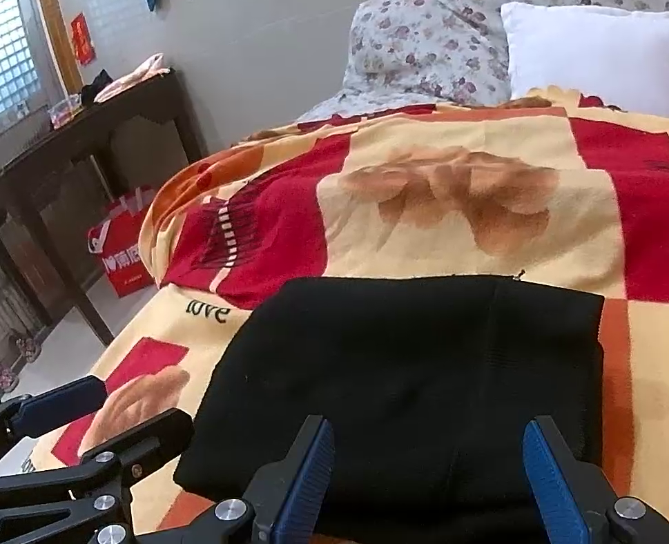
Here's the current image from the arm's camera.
**Question:** How far does the camera sit from the spot at [186, 208]?
**Answer:** ~25 inches

**Question:** How far does the camera sit from the spot at [658, 509]?
**Answer:** ~5 inches

**Question:** How far does the camera sit from the spot at [398, 306]?
**Answer:** ~9 inches

**Question:** How far does the camera sit from the spot at [168, 371]?
**Answer:** ~14 inches

**Question:** How far does the camera sit from the spot at [65, 435]?
**Answer:** ~13 inches

**Question:** How far does the camera sit from the spot at [98, 318]?
**Answer:** ~56 inches

**Question:** How far is the spot at [186, 208] from the spot at [398, 306]?
**Answer:** ~20 inches

**Question:** What is the distance between the camera and the spot at [364, 308]?
**Answer:** ~9 inches

